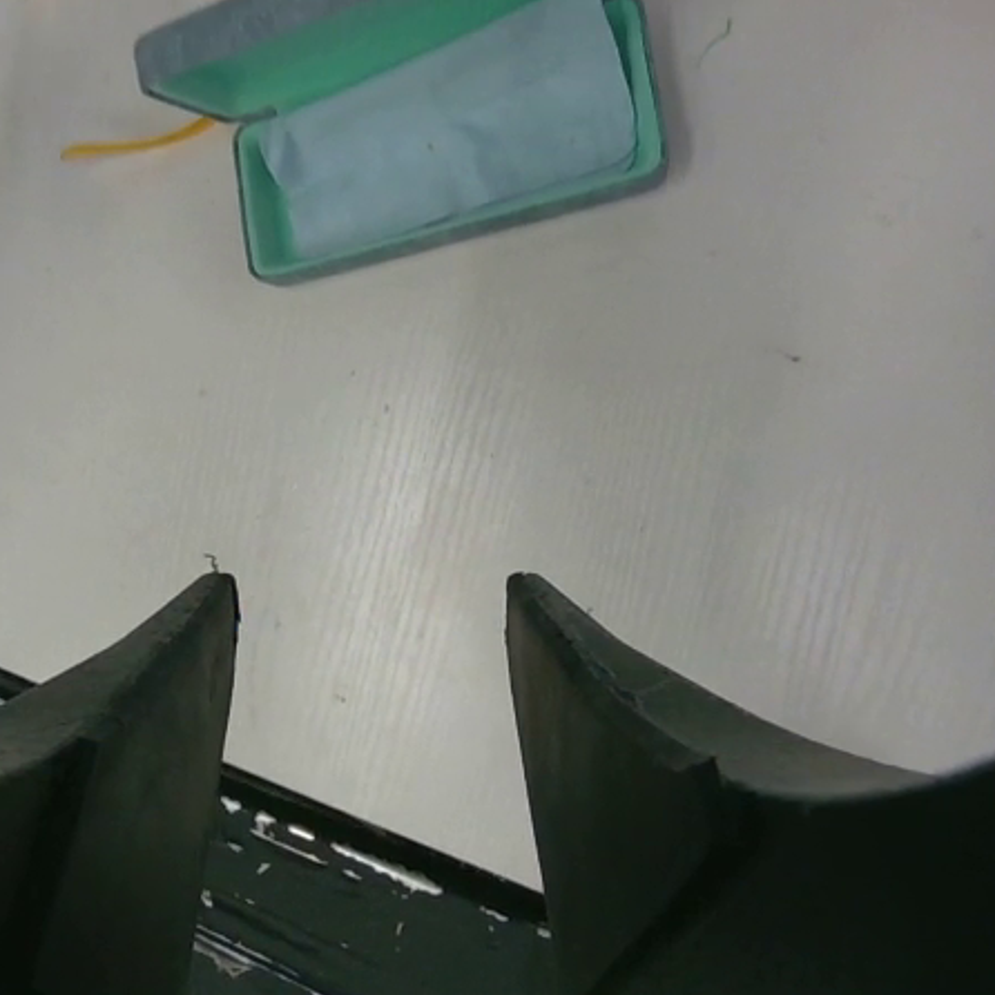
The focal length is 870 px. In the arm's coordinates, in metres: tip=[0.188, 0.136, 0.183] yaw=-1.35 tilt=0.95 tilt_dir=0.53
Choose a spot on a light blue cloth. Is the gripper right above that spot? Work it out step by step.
Light blue cloth: pixel (512, 110)
Going straight down, the gripper lands at: (567, 539)
Offset right in the image: about -0.017 m
Offset up in the image: about 0.156 m
Image right, in the arm's axes = (cos(yaw), sin(yaw)) = (cos(-1.35), sin(-1.35)) = (0.219, -0.976)
Image up, in the arm's axes = (-sin(yaw), cos(yaw)) = (0.976, 0.219)
Move = offset right * image right + offset up * image up = -0.017 * (0.219, -0.976) + 0.156 * (0.976, 0.219) = (0.149, 0.051) m
Target = tip + move = (0.188, 0.136) + (0.149, 0.051) = (0.337, 0.187) m
Length of the move = sqrt(0.149^2 + 0.051^2) = 0.157 m
Lined up (within 0.02 m)? 0.157 >= 0.02, so no
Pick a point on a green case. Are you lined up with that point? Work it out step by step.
Green case: pixel (333, 21)
Going straight down, the gripper lands at: (567, 539)
Offset right in the image: about -0.057 m
Offset up in the image: about 0.163 m
Image right, in the arm's axes = (cos(yaw), sin(yaw)) = (cos(-1.35), sin(-1.35)) = (0.219, -0.976)
Image up, in the arm's axes = (-sin(yaw), cos(yaw)) = (0.976, 0.219)
Move = offset right * image right + offset up * image up = -0.057 * (0.219, -0.976) + 0.163 * (0.976, 0.219) = (0.147, 0.091) m
Target = tip + move = (0.188, 0.136) + (0.147, 0.091) = (0.335, 0.227) m
Length of the move = sqrt(0.147^2 + 0.091^2) = 0.173 m
Lined up (within 0.02 m)? 0.173 >= 0.02, so no
